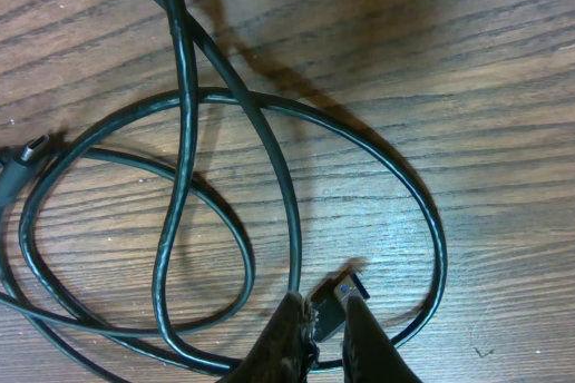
How far the fingers are from the black plug at (21, 167) (centimeters)? Number only.
12.1
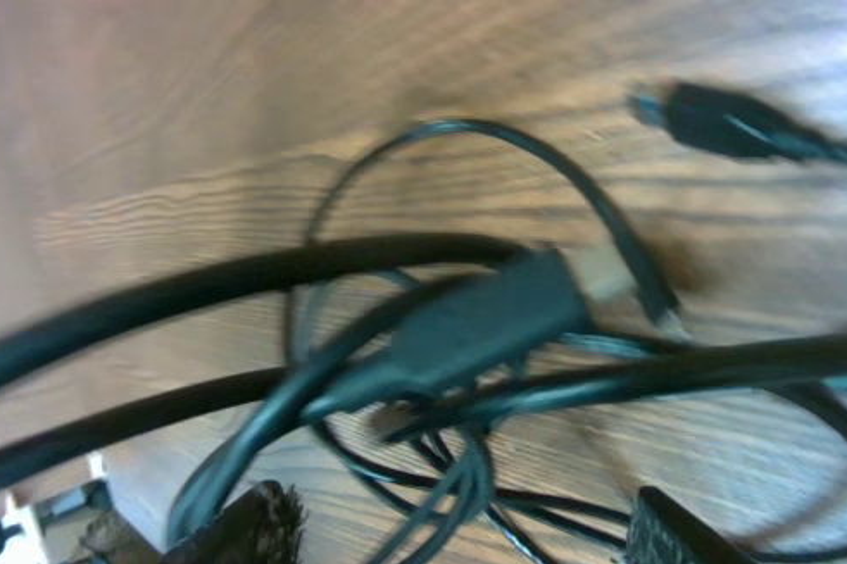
How far the fingers are from the black plug at (718, 121) (centimeters)? Number only.
11.7
